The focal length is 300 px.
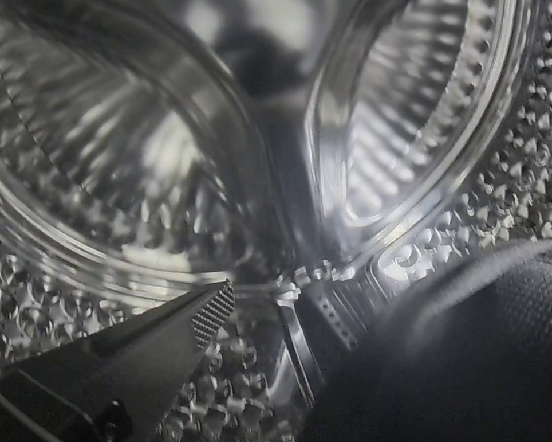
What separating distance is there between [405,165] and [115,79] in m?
0.28

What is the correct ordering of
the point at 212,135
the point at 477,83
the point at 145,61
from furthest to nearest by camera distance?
the point at 477,83
the point at 212,135
the point at 145,61

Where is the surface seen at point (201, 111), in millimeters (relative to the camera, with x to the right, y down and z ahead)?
(-47, -62, 173)

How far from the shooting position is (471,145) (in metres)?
0.26

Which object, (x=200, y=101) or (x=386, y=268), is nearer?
(x=200, y=101)

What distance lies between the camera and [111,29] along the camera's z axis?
5.31 inches

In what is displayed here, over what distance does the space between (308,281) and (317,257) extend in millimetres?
28

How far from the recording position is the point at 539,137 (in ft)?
0.61

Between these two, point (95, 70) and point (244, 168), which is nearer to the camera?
point (95, 70)

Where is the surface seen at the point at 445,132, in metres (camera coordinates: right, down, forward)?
(0.180, -0.090, 0.276)

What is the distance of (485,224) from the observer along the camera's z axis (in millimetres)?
234

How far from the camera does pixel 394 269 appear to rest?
287 millimetres

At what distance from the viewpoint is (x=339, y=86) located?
0.17 metres

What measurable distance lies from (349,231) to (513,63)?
23.4 cm

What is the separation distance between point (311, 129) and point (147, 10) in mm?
119

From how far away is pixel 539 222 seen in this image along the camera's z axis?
189mm

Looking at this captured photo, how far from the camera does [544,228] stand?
0.18 m

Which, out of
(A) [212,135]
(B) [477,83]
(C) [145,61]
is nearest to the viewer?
(C) [145,61]

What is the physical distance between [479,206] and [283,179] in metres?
0.19

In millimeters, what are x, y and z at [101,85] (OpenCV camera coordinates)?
(-106, -70, 158)

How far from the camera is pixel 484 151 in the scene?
0.24 metres

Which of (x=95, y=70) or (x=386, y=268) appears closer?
(x=95, y=70)

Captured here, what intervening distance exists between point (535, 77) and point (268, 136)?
9.64 inches
